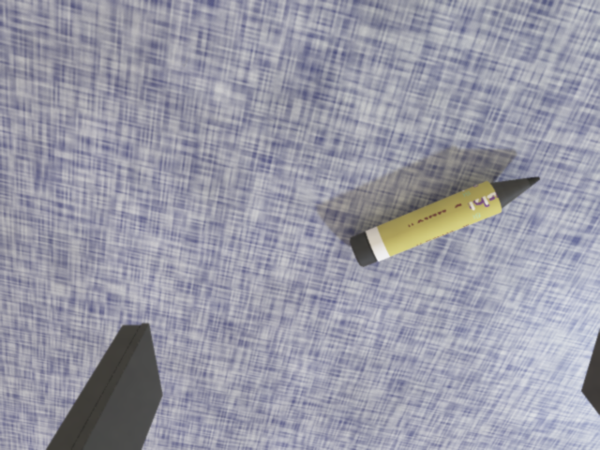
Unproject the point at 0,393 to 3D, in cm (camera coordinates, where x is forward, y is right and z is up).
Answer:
(26.4, -17.6, -9.9)

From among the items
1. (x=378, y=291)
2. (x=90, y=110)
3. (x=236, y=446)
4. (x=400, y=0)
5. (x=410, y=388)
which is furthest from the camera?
(x=236, y=446)

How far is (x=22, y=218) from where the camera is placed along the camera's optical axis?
0.22m

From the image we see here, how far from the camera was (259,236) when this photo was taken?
0.22m

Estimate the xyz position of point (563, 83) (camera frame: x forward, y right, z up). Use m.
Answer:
(0.186, 0.109, 0.058)

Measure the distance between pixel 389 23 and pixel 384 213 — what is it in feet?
0.27

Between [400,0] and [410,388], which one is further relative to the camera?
[410,388]

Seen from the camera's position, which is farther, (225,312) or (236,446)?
(236,446)

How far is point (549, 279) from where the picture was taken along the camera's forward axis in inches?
8.84

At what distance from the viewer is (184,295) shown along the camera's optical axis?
23.3cm

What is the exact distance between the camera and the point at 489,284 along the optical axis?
8.92 inches

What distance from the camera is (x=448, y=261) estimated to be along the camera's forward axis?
0.22m

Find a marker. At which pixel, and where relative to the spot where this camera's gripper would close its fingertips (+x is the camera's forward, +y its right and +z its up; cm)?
(437, 219), offset (9.6, 4.4, 3.2)

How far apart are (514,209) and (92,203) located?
198 mm

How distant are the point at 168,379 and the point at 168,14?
19.0 cm

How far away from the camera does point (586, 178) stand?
0.20m

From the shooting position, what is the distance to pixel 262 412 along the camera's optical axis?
266 mm

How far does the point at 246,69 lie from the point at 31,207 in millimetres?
123
